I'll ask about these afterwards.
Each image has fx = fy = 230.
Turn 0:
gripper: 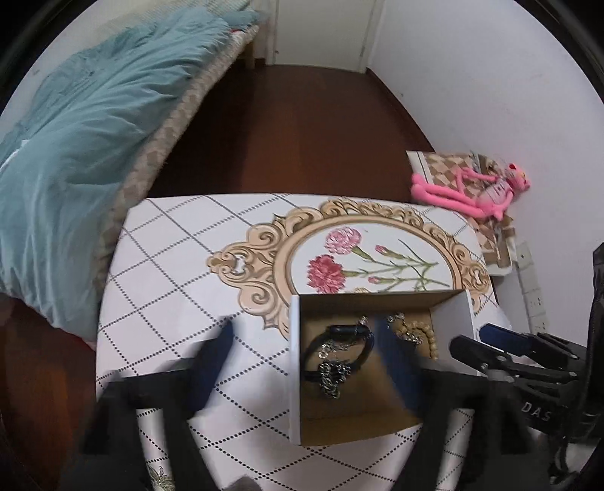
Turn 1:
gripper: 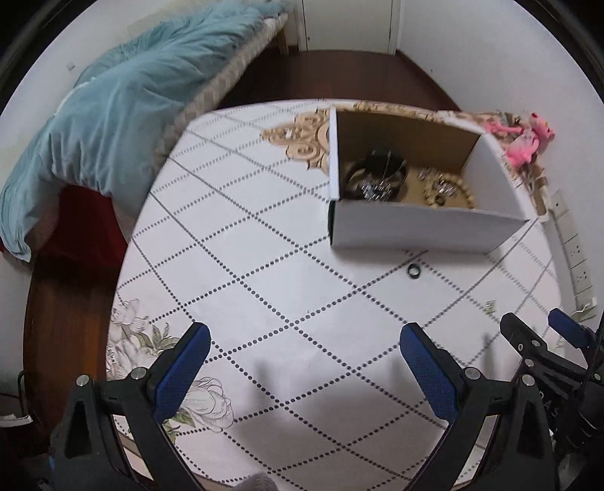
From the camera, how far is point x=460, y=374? Looks like 62 mm.
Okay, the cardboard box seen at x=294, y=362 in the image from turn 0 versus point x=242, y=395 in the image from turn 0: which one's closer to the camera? The closer one is the cardboard box seen at x=294, y=362 in the image from turn 0.
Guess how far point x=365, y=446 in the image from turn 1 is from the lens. Roughly 139 mm.
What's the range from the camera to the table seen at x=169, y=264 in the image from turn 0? Depth: 253 mm.
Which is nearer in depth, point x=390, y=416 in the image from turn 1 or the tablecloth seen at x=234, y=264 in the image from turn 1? Point x=390, y=416 in the image from turn 1, I think.
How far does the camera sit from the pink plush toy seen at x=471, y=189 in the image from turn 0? Looks like 719 mm.
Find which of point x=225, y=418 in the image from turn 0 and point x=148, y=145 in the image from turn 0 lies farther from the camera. point x=148, y=145 in the image from turn 0
